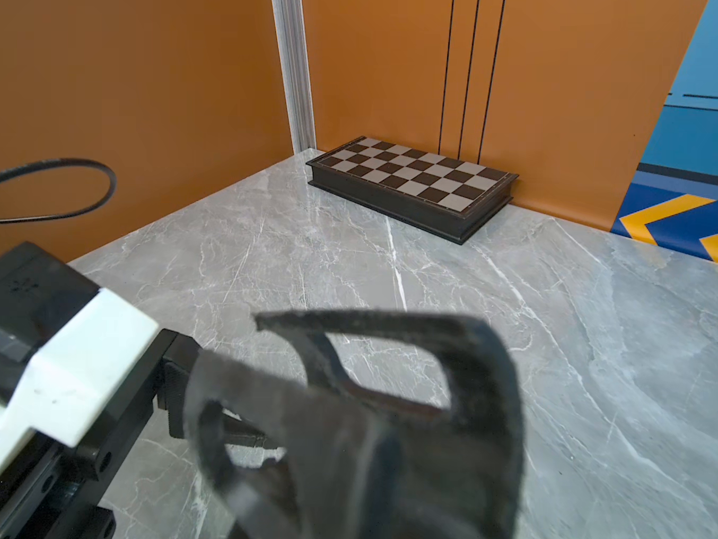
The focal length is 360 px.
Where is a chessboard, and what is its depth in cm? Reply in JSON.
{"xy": [436, 192], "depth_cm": 52.0}
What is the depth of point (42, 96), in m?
0.493
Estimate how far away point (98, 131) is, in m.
0.553
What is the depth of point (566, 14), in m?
0.430
